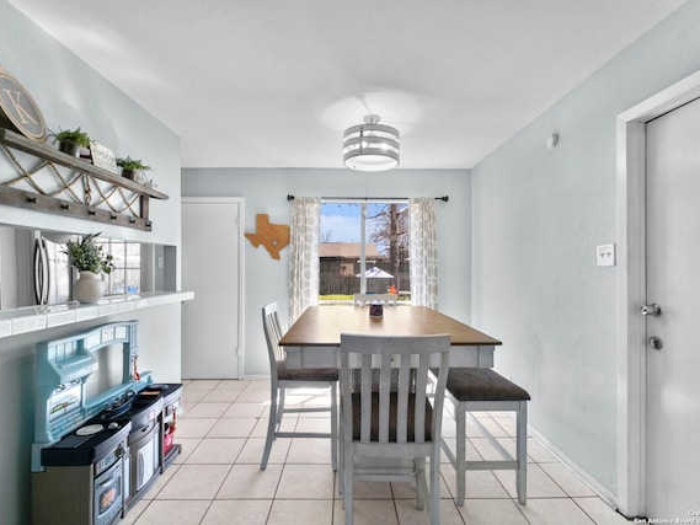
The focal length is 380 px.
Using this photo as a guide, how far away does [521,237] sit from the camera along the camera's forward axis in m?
3.23

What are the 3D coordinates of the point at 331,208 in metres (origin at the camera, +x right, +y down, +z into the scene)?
(-0.22, -0.64, 4.53)

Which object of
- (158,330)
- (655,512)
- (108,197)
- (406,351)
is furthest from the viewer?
(158,330)

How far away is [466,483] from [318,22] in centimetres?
264

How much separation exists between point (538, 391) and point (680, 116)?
2.03 metres

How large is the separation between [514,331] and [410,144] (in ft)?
6.27

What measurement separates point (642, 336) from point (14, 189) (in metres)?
2.94

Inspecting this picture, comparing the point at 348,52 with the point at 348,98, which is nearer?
the point at 348,52

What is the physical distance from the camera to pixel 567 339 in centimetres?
254

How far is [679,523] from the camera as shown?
174 cm

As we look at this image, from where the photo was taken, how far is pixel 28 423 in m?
1.73

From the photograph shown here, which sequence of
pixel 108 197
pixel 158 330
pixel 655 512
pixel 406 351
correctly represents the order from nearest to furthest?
pixel 406 351
pixel 655 512
pixel 108 197
pixel 158 330

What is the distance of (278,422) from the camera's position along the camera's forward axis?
2587mm

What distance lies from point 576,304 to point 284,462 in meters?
2.13

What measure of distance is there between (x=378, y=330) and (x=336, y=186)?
2.49 m

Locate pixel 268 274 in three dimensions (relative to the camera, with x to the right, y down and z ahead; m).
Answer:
(-0.92, 0.14, 4.35)

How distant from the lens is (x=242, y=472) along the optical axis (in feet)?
7.83

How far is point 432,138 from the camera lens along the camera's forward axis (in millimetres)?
3378

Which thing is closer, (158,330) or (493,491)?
(493,491)

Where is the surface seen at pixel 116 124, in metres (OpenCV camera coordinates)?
(-1.49, -0.88, 2.43)

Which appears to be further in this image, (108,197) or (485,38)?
(108,197)

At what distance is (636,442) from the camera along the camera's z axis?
6.35 feet

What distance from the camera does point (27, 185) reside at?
1.68 m
